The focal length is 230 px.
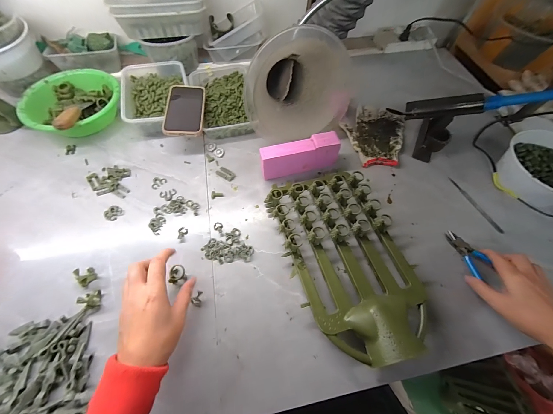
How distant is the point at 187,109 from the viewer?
1.662 feet

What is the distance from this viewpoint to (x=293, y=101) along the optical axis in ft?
1.880

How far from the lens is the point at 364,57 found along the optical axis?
29.83 inches

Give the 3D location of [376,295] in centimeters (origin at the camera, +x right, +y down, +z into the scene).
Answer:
(15.2, 13.5, 35.3)

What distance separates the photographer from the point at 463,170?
1.732 feet

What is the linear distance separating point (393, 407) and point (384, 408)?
0.083 feet

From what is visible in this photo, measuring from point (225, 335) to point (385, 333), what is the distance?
0.233 metres

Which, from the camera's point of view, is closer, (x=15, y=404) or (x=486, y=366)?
(x=15, y=404)

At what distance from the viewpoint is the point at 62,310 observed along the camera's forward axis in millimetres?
372

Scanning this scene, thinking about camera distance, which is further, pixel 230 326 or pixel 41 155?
pixel 41 155

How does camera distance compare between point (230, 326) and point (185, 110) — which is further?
point (185, 110)

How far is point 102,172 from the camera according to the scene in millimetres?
498

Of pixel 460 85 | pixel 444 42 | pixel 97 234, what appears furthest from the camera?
pixel 444 42

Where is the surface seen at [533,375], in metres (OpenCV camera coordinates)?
(0.714, 0.469, 0.646)

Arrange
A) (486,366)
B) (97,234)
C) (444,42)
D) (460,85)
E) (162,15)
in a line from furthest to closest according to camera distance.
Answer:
(444,42) > (486,366) > (460,85) > (162,15) > (97,234)

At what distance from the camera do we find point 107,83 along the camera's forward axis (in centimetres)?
57.8

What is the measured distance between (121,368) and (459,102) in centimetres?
70.7

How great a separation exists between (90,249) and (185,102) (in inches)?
13.83

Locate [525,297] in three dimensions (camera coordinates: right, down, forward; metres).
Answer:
(0.343, 0.125, 0.319)

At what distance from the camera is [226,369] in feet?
1.119

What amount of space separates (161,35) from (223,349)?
0.712 metres

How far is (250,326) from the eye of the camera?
36.6 cm

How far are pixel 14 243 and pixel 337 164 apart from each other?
0.651m
